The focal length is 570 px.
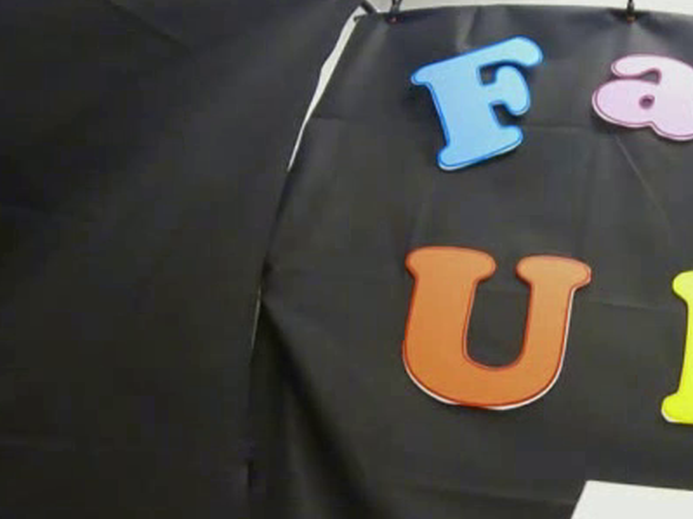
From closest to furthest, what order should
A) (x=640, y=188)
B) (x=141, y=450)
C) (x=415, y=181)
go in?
1. (x=141, y=450)
2. (x=640, y=188)
3. (x=415, y=181)

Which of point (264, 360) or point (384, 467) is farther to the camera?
point (264, 360)

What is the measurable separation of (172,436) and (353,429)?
288 mm

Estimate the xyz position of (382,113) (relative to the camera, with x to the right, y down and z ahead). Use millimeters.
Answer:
(48, -320, 1062)

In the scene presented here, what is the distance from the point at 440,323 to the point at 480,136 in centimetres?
40.5

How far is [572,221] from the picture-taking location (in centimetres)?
86.7

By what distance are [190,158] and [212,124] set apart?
0.258 ft

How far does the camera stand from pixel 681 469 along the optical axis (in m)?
0.64

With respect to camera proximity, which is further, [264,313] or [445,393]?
[264,313]

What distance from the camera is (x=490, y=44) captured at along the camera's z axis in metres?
1.07

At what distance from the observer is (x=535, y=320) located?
0.82m

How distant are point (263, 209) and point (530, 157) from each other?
18.51 inches

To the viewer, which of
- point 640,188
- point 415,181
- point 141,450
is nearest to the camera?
point 141,450

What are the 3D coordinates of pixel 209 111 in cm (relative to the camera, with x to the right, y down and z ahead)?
(-24.9, -28.0, 88.6)

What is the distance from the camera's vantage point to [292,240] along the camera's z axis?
38.17 inches

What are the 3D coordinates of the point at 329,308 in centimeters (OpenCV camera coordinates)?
(-2.8, 8.8, 91.8)

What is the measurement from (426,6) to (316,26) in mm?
312

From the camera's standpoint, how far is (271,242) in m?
0.97

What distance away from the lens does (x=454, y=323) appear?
0.85 m

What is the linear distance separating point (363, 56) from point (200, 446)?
0.89m

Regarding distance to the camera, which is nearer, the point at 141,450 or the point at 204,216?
the point at 141,450

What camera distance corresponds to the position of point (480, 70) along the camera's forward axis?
105.1cm

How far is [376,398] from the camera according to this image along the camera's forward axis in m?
0.84
